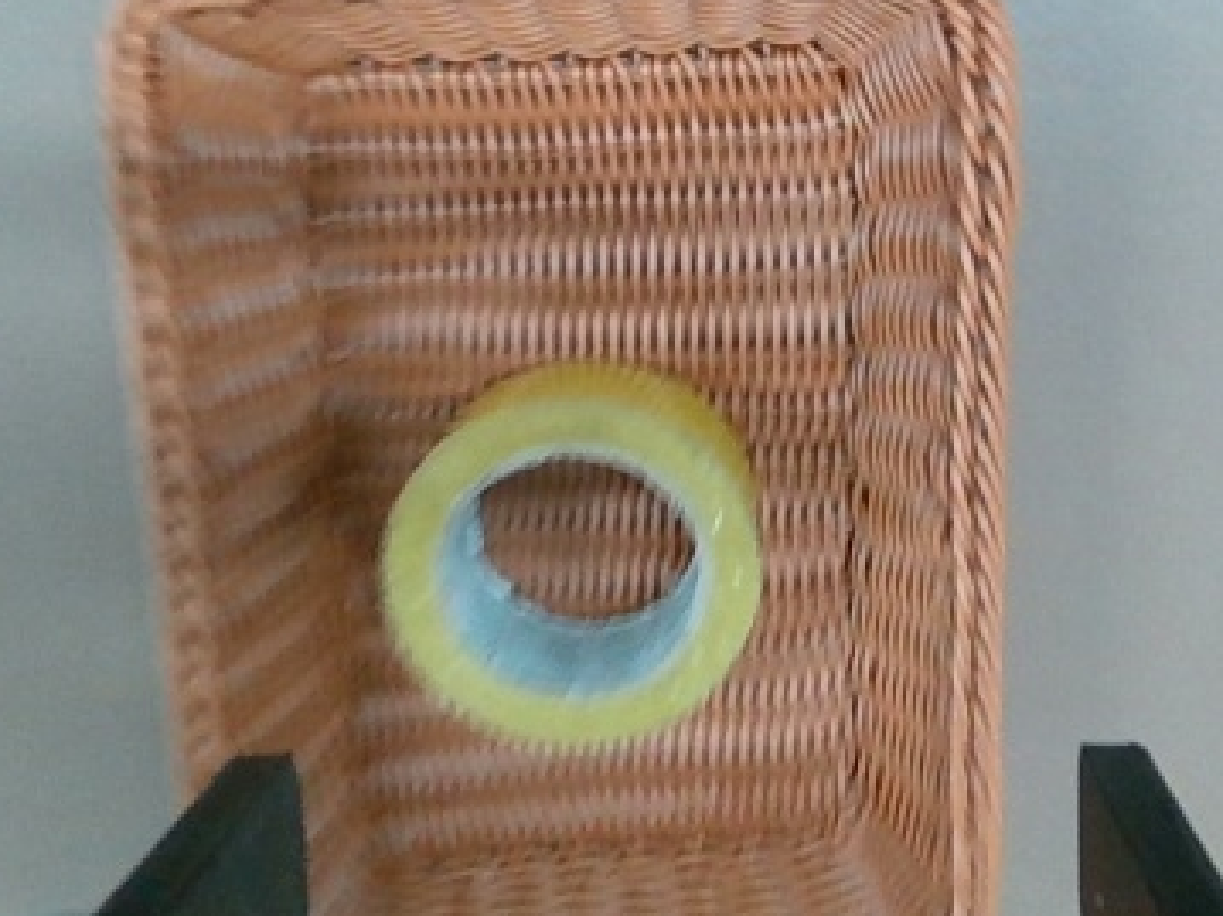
Which way should the gripper drift, right or left, to bump into the basket located at (x=417, y=168)?
[A] right [B] left
=> B
If this photo were cropped to just its left half, would most of the basket located at (x=417, y=168) survive the crop?
[A] no [B] yes
=> B
